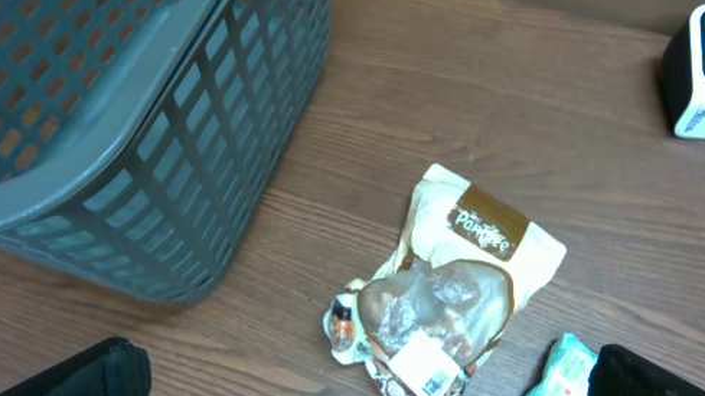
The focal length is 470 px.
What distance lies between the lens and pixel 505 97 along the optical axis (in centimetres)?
54.6

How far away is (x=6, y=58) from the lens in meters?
0.427

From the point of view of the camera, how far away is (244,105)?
0.341 meters

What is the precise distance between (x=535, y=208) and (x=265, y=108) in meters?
0.286

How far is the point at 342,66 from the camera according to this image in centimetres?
57.8

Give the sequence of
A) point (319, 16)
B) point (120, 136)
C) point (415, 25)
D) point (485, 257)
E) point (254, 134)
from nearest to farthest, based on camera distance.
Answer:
point (120, 136) < point (254, 134) < point (485, 257) < point (319, 16) < point (415, 25)

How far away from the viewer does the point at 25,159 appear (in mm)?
467

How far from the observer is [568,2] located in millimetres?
612

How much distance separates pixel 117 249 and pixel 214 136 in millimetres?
89

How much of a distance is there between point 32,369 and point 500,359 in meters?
0.416

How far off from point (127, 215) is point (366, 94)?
13.80 inches

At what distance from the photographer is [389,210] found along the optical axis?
1.573 feet

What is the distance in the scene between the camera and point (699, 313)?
41.7 cm

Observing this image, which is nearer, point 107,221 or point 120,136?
point 120,136

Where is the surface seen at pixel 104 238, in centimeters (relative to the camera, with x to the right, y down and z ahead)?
(-13.0, 2.1, 24.9)

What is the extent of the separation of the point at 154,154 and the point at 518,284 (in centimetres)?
32.4

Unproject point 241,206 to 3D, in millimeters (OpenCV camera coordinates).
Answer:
(-93, 7, 396)

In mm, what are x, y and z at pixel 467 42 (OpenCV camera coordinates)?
(147, -198, 591)

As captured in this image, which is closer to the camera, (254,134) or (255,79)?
(255,79)

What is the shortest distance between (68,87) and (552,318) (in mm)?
540

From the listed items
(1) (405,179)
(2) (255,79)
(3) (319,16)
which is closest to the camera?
(2) (255,79)

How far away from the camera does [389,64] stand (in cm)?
57.8

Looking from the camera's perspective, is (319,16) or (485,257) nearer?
(485,257)
